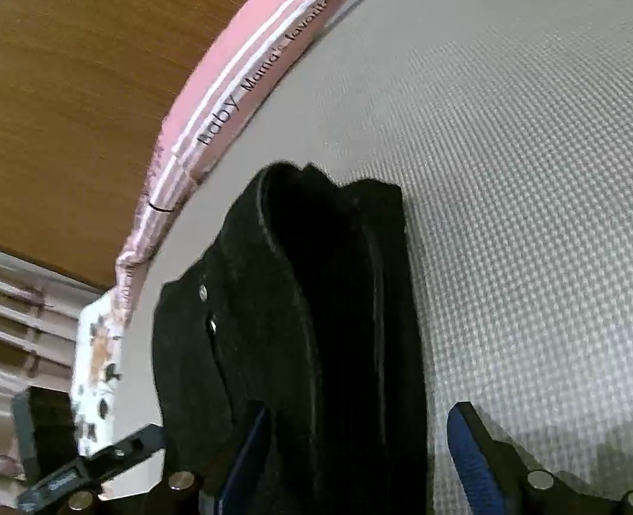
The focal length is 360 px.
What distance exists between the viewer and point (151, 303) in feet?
2.137

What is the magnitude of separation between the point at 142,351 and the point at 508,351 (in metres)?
0.666

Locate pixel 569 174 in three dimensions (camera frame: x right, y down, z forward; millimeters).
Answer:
(84, -32, 101)

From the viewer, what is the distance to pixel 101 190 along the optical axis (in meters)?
0.865

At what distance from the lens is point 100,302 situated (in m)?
1.022

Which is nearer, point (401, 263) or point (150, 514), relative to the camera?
point (150, 514)

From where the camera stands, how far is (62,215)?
0.920m

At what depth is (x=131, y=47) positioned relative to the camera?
1.786 ft

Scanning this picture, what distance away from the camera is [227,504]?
0.066 metres

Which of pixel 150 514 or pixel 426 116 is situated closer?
pixel 150 514

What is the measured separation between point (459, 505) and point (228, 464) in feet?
0.249

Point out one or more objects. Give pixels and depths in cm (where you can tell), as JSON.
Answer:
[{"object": "pants", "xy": [324, 362]}, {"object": "mattress", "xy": [596, 208], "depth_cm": 8.9}, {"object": "wooden headboard", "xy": [35, 61]}, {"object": "floral cloth", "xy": [100, 351], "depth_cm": 87.4}]

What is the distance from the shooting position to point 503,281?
0.361 feet

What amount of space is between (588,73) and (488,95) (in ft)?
0.166

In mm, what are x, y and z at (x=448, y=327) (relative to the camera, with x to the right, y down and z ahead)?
(47, 24, 122)

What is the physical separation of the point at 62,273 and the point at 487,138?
4.906 feet

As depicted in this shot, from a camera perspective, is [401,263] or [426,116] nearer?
[401,263]

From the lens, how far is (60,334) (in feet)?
3.626
